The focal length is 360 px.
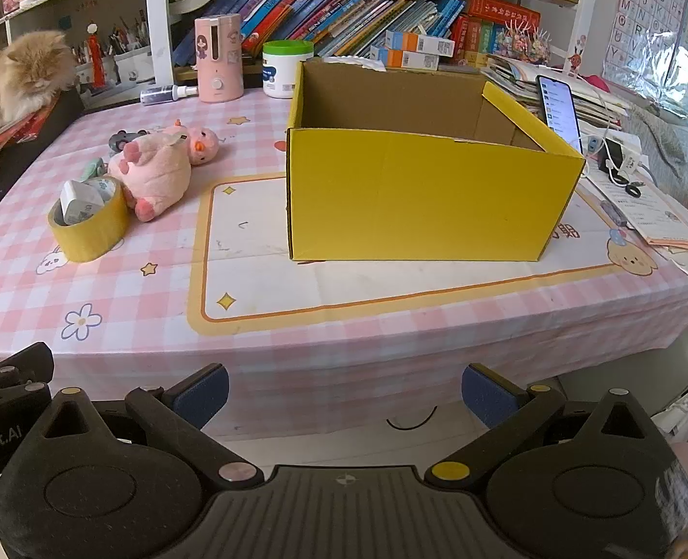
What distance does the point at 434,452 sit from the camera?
0.892 m

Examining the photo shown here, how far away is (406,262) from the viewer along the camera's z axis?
314 mm

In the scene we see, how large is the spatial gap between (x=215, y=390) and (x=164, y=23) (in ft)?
2.331

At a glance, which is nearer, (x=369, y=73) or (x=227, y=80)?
(x=369, y=73)

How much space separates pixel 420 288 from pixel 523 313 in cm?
9.4

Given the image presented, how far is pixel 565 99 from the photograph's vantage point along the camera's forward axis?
0.512 meters

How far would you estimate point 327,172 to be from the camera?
0.802ft

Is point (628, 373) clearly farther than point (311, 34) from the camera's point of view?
Yes

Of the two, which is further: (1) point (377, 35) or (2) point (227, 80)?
(1) point (377, 35)

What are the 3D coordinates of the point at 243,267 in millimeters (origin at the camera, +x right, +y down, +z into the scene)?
(-84, -10, 295)

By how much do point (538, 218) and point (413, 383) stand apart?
0.186 meters

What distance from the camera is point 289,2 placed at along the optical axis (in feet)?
1.938

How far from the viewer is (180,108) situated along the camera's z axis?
1.825 ft

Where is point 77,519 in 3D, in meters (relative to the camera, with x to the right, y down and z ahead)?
(-0.041, 0.037, 0.035)

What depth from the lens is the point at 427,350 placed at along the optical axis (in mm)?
281

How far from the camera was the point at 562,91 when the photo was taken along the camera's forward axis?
0.514 meters

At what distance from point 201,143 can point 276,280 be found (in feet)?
0.727

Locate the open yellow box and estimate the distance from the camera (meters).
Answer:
(424,199), 0.266 meters
